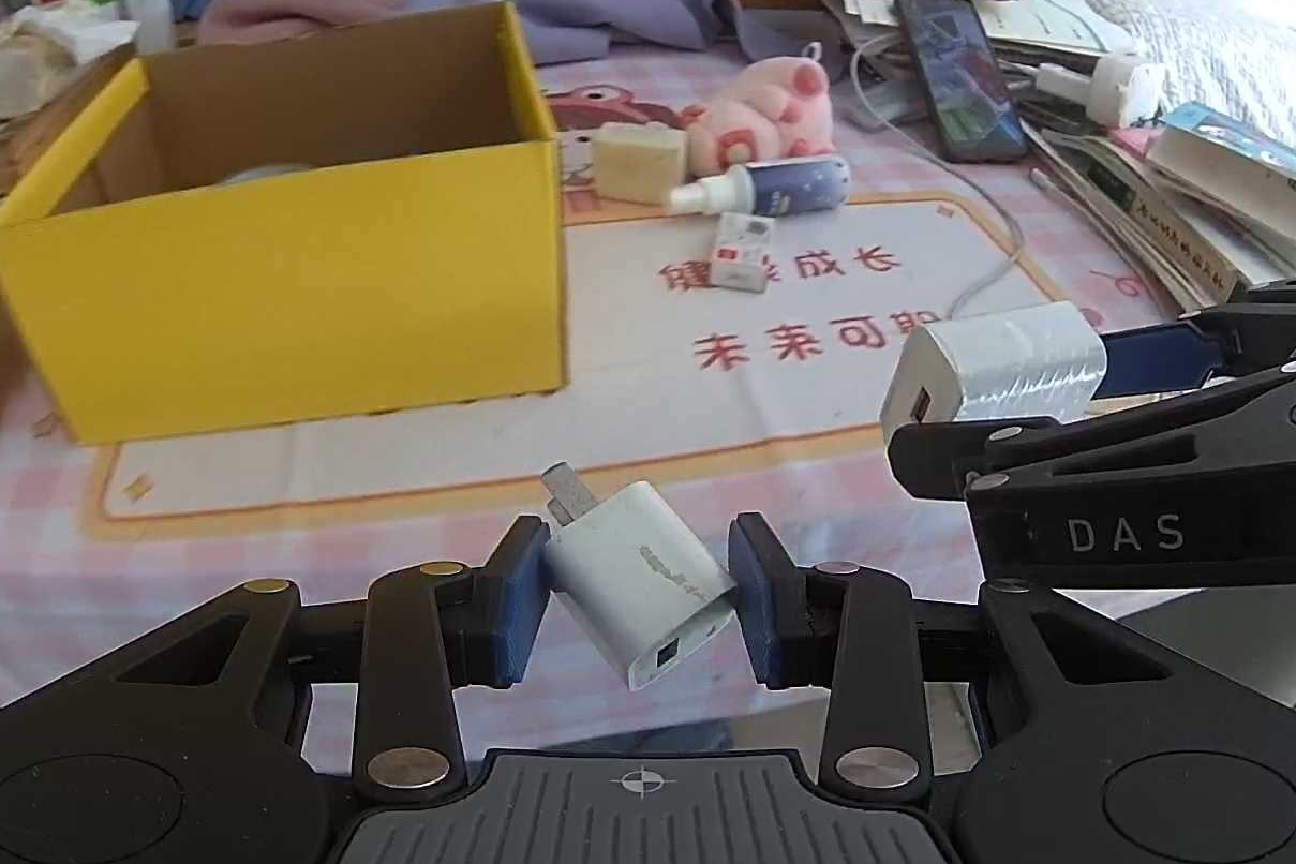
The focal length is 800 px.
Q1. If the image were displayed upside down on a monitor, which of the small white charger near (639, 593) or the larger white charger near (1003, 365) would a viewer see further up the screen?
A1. the small white charger

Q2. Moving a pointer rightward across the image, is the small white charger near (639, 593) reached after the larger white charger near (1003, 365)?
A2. no

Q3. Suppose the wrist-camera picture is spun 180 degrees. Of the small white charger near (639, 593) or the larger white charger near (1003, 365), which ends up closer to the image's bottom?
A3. the larger white charger

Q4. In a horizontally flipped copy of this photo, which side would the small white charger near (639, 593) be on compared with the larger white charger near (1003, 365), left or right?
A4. right

